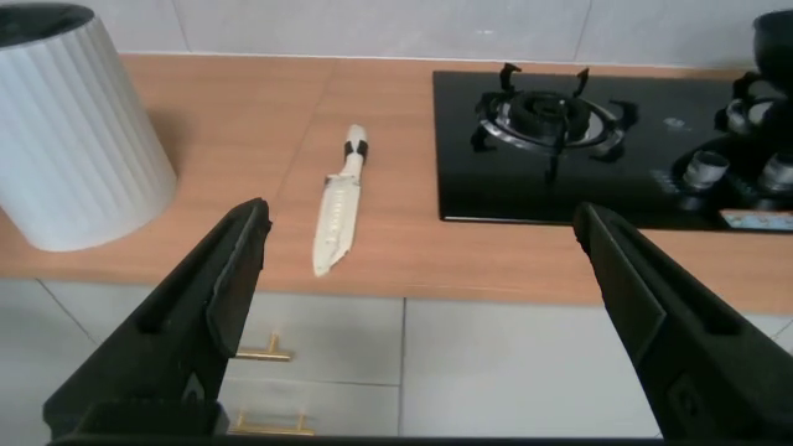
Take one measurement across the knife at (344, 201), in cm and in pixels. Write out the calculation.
Physical span ≈ 4.4 cm
Opposite edges: (322, 198), (358, 204)
Apparent span = √((358 - 322)² + (204 - 198)²) = 36 px
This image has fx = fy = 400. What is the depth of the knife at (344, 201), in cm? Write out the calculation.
Distance from the camera = focal length · physical span / apparent span = 400 · 4.4 / 36 = 48.9 cm
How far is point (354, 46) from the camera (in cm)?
84.7
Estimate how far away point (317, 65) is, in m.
0.811
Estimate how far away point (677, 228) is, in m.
0.471
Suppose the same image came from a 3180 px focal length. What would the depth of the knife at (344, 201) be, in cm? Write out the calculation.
Distance from the camera = focal length · physical span / apparent span = 3180 · 4.4 / 36 = 388.7 cm
